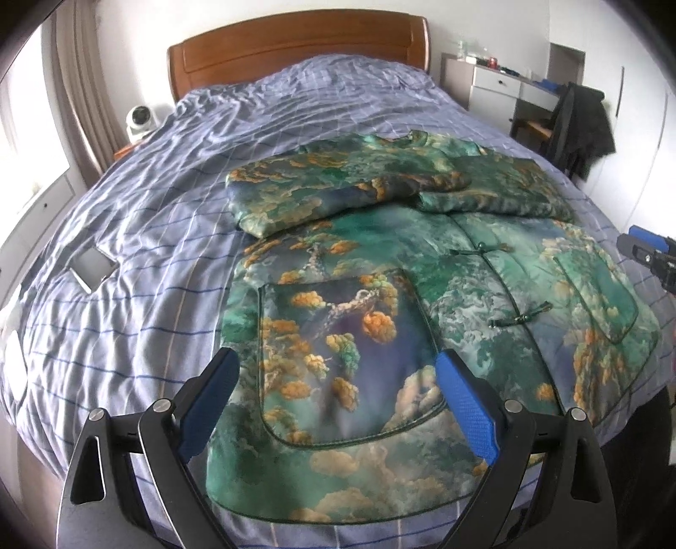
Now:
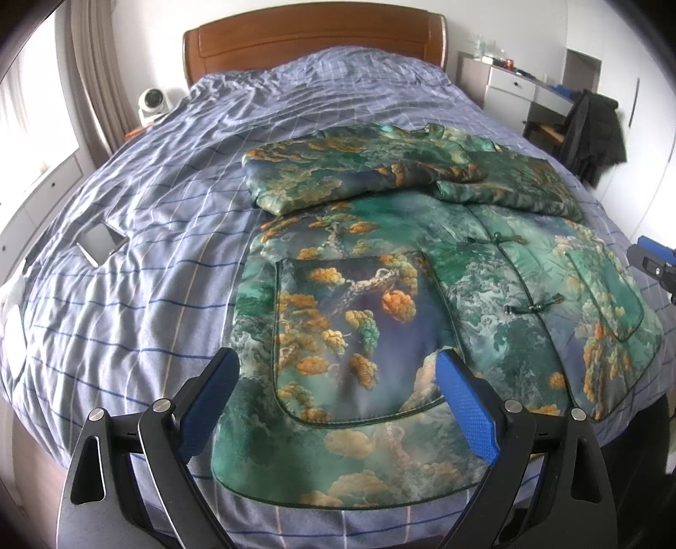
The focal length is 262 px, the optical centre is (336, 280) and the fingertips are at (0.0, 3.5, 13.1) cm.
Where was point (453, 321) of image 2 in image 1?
[435, 340]
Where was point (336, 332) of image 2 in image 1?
[318, 357]
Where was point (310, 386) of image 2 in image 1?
[294, 409]
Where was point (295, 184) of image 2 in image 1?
[276, 206]
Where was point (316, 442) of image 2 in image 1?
[302, 463]
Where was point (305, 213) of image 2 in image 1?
[286, 234]
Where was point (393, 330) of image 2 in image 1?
[373, 352]
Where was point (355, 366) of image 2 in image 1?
[337, 389]
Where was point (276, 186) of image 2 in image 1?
[257, 209]
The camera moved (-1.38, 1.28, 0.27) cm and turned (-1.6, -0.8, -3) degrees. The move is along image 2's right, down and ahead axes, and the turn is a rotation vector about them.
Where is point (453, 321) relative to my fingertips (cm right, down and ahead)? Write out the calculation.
Match in image 1: (435, 340)
Lens distortion: too large to triangulate
Depth by eye ≈ 18.4 cm
Right of the camera ≈ 9.0 cm
Down from the camera ≈ 3.2 cm
Offset = (right, down, depth) - fingertips = (9.0, 3.2, 18.4) - (0.0, 3.5, 13.1) = (9.0, -0.3, 5.3) cm
Between the fingers? no
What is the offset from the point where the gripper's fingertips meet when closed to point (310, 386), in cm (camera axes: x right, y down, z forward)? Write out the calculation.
Match in image 1: (294, 409)
Lens distortion: too large to triangulate
Depth by eye ≈ 16.2 cm
Right of the camera ≈ -1.7 cm
Down from the camera ≈ 7.0 cm
Offset = (right, down, depth) - fingertips = (-1.7, 7.0, 16.2) - (0.0, 3.5, 13.1) = (-1.7, 3.5, 3.1) cm
Between the fingers? no
